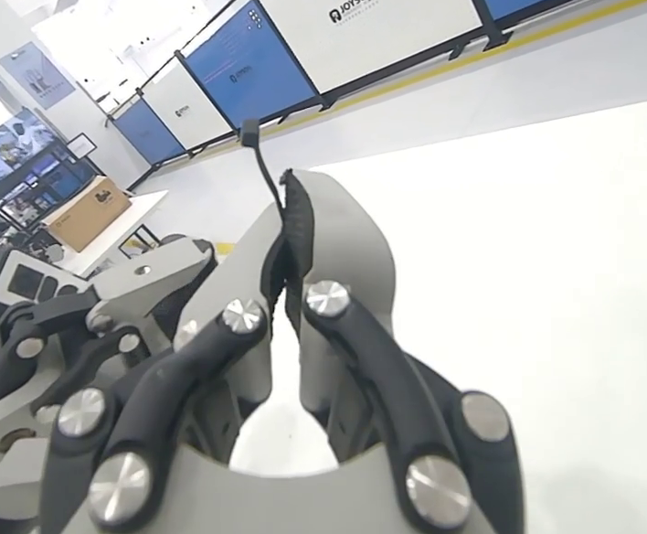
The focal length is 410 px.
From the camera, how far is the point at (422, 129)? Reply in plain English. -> The z-distance from the camera to the point at (422, 129) is 1899 mm.
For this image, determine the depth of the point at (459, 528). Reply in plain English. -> From the viewpoint of this photo, the point at (459, 528) is 64 mm away.
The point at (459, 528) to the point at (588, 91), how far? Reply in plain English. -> A string stretched from the point at (459, 528) to the point at (588, 91) would measure 1748 mm.
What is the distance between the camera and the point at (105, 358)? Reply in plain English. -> From the viewpoint of this photo, the point at (105, 358) is 174 mm away.
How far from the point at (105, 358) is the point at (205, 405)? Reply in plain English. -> Between the point at (205, 405) and the point at (105, 358), the distance is 113 mm.
